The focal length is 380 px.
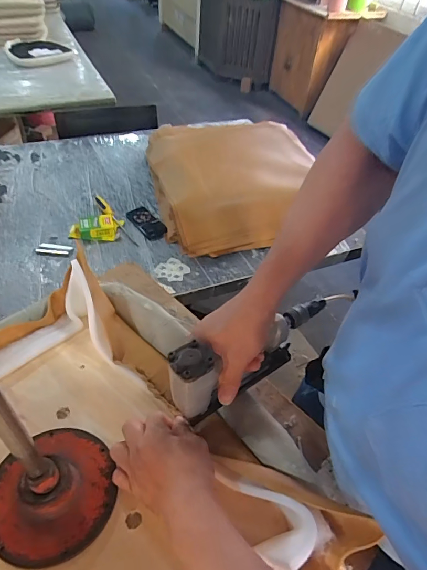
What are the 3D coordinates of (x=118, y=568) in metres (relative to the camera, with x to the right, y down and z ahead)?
(-0.103, 0.307, 0.417)

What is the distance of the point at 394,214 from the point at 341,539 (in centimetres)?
32.8

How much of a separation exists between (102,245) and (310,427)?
910 mm

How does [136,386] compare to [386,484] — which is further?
[136,386]

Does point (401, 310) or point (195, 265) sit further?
point (195, 265)

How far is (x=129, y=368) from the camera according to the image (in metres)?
0.57

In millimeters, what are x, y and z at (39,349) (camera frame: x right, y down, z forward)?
(-268, 100, 593)

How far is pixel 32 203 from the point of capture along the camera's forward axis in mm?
1373

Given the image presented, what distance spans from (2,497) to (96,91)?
97.99 inches

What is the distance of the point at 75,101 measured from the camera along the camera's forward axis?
230.3 centimetres

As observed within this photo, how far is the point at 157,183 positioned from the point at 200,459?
46.46 inches

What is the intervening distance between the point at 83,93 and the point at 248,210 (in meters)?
1.67

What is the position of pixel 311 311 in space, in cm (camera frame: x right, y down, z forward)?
(13.9, 3.8, 54.4)

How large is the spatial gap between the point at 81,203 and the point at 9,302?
0.50 meters

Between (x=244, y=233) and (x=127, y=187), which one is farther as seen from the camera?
(x=127, y=187)

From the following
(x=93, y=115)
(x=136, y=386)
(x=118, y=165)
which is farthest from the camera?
(x=93, y=115)

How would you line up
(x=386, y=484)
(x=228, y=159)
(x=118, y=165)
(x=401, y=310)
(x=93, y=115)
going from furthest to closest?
(x=93, y=115), (x=118, y=165), (x=228, y=159), (x=386, y=484), (x=401, y=310)

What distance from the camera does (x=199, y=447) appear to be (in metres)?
0.45

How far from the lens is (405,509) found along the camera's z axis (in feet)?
0.87

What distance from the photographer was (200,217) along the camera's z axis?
1.26 meters

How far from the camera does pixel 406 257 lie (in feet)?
0.86

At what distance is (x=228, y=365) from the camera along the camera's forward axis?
0.45 m

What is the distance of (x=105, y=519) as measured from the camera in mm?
434
